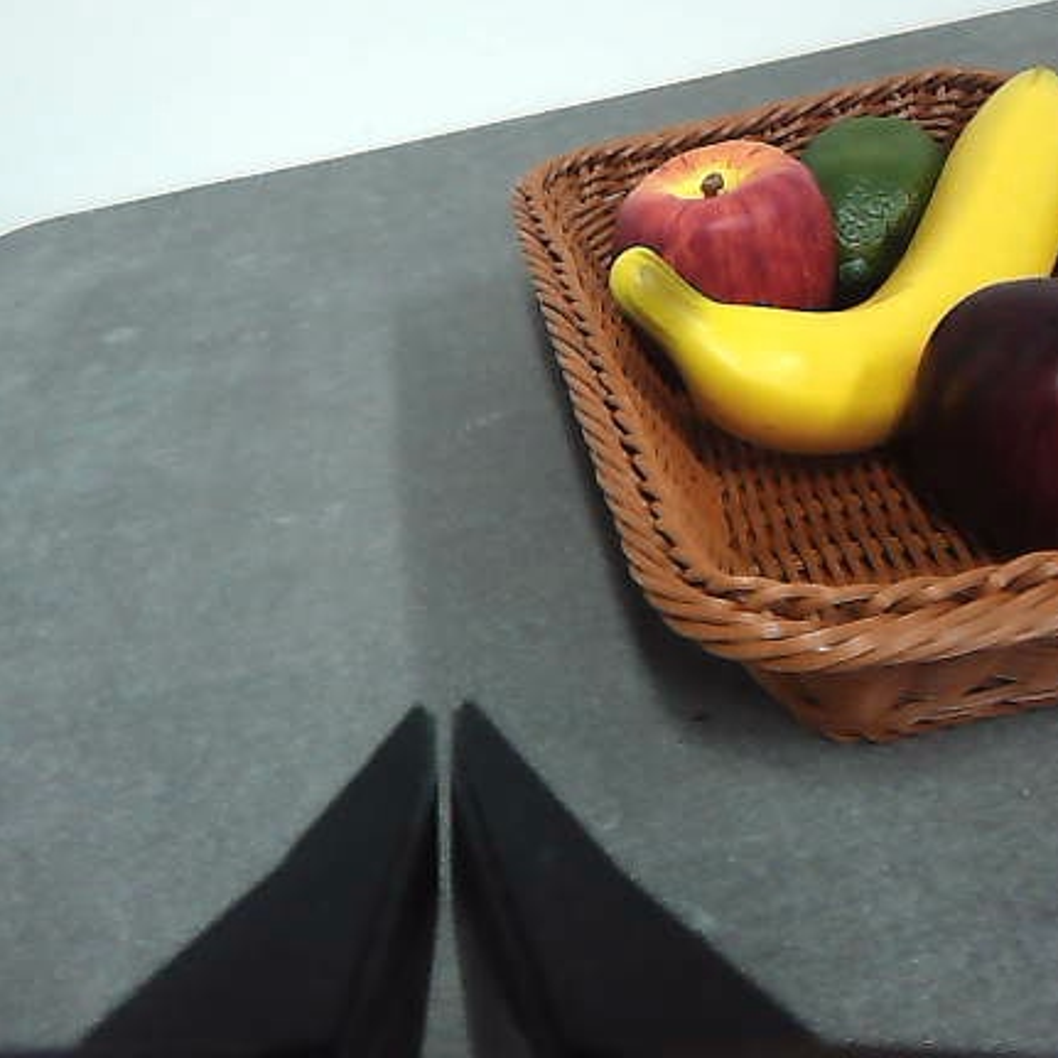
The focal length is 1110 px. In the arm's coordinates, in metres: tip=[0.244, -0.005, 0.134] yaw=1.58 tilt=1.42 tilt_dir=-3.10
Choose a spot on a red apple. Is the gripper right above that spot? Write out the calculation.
Red apple: pixel (727, 224)
Spot straight below the gripper: below the image
Error right in the image ≈ 0.077 m
Error up in the image ≈ 0.232 m
Image right, in the arm's axes = (cos(yaw), sin(yaw)) = (cos(1.58), sin(1.58)) = (-0.009, 1.000)
Image up, in the arm's axes = (-sin(yaw), cos(yaw)) = (-1.000, -0.009)
Move = error right * image right + error up * image up = 0.077 * (-0.009, 1.000) + 0.232 * (-1.000, -0.009) = (-0.233, 0.075) m
Target = tip + move = (0.244, -0.005) + (-0.233, 0.075) = (0.011, 0.070) m
Distance to move = sqrt((-0.233)^2 + 0.075^2) = 0.245 m
Lined up (within 0.02 m)? 0.245 >= 0.02, so no
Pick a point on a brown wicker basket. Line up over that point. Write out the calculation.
Brown wicker basket: pixel (796, 592)
Spot straight below the gripper: below the image
Error right in the image ≈ 0.055 m
Error up in the image ≈ 0.077 m
Image right, in the arm's axes = (cos(yaw), sin(yaw)) = (cos(1.58), sin(1.58)) = (-0.009, 1.000)
Image up, in the arm's axes = (-sin(yaw), cos(yaw)) = (-1.000, -0.009)
Move = error right * image right + error up * image up = 0.055 * (-0.009, 1.000) + 0.077 * (-1.000, -0.009) = (-0.077, 0.054) m
Target = tip + move = (0.244, -0.005) + (-0.077, 0.054) = (0.167, 0.049) m
Distance to move = sqrt((-0.077)^2 + 0.054^2) = 0.094 m
Lined up already (within 0.02 m)? 0.094 >= 0.02, so no
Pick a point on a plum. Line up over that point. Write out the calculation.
Plum: pixel (1046, 411)
Spot straight below the gripper: below the image
Error right in the image ≈ 0.123 m
Error up in the image ≈ 0.132 m
Image right, in the arm's axes = (cos(yaw), sin(yaw)) = (cos(1.58), sin(1.58)) = (-0.009, 1.000)
Image up, in the arm's axes = (-sin(yaw), cos(yaw)) = (-1.000, -0.009)
Move = error right * image right + error up * image up = 0.123 * (-0.009, 1.000) + 0.132 * (-1.000, -0.009) = (-0.133, 0.122) m
Target = tip + move = (0.244, -0.005) + (-0.133, 0.122) = (0.111, 0.117) m
Distance to move = sqrt((-0.133)^2 + 0.122^2) = 0.180 m
Lined up already (within 0.02 m)? 0.180 >= 0.02, so no
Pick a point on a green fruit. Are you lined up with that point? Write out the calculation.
Green fruit: pixel (875, 185)
Spot straight below the gripper: below the image
Error right in the image ≈ 0.135 m
Error up in the image ≈ 0.280 m
Image right, in the arm's axes = (cos(yaw), sin(yaw)) = (cos(1.58), sin(1.58)) = (-0.009, 1.000)
Image up, in the arm's axes = (-sin(yaw), cos(yaw)) = (-1.000, -0.009)
Move = error right * image right + error up * image up = 0.135 * (-0.009, 1.000) + 0.280 * (-1.000, -0.009) = (-0.281, 0.132) m
Target = tip + move = (0.244, -0.005) + (-0.281, 0.132) = (-0.037, 0.127) m
Distance to move = sqrt((-0.281)^2 + 0.132^2) = 0.310 m
Lined up (within 0.02 m)? 0.310 >= 0.02, so no
